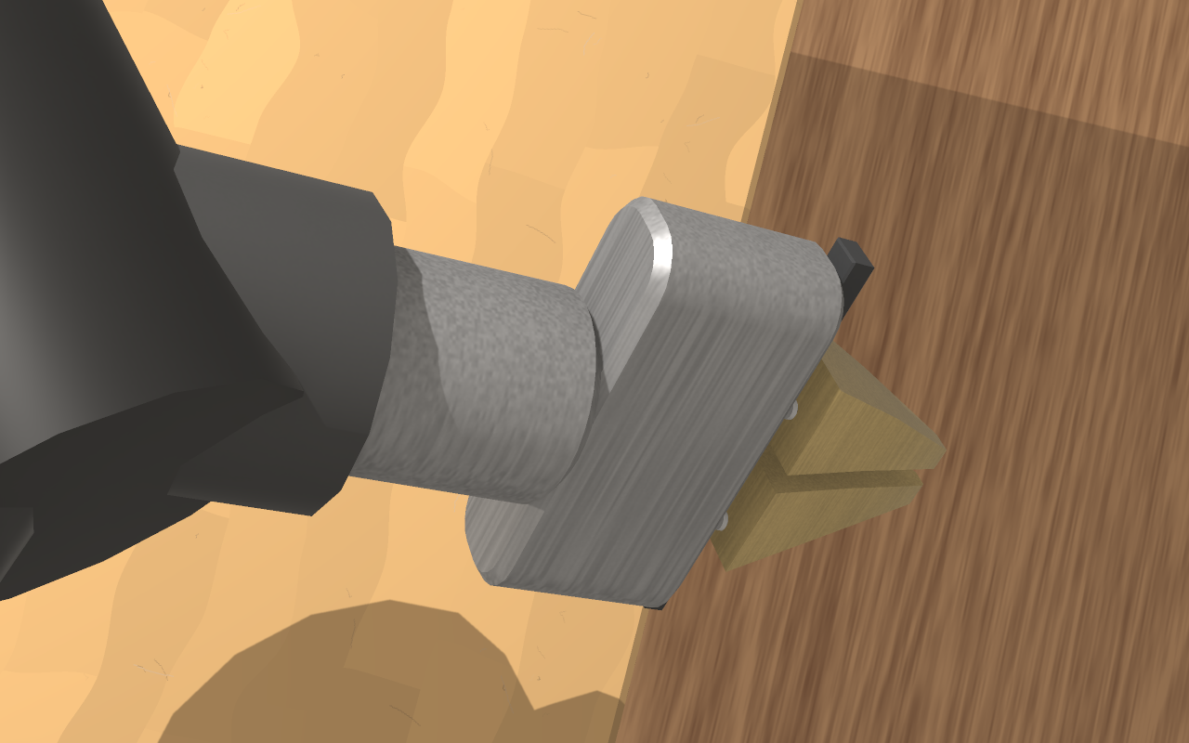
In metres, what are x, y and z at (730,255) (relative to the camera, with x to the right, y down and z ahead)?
(0.028, -0.024, 0.359)

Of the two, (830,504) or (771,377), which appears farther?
(830,504)

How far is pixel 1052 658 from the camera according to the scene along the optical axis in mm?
1374

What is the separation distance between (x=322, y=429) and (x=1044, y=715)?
3.755ft

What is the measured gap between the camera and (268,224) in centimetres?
32.2

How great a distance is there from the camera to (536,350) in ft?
1.158

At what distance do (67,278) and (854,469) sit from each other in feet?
0.640

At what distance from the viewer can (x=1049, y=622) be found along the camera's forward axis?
1.381 metres

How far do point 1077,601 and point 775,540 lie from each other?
41.09 inches

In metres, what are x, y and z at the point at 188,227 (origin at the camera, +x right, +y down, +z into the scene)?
(-0.072, -0.026, 0.308)

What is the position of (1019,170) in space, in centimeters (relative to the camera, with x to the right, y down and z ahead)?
(36.0, -17.0, 147.0)

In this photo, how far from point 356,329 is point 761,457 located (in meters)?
0.119

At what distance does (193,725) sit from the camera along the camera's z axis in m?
0.501

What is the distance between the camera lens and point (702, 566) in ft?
4.569

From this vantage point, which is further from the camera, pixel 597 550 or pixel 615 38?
pixel 615 38

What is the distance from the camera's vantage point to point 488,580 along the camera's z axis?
396mm

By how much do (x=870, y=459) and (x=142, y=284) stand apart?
0.186m

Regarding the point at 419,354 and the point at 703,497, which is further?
the point at 703,497

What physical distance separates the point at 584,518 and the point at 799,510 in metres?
0.054

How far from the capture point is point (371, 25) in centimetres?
55.2

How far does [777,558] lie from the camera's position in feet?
4.573

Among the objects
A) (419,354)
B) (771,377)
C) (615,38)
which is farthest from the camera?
(615,38)

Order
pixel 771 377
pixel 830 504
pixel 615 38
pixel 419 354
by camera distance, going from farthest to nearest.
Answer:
pixel 615 38
pixel 830 504
pixel 771 377
pixel 419 354
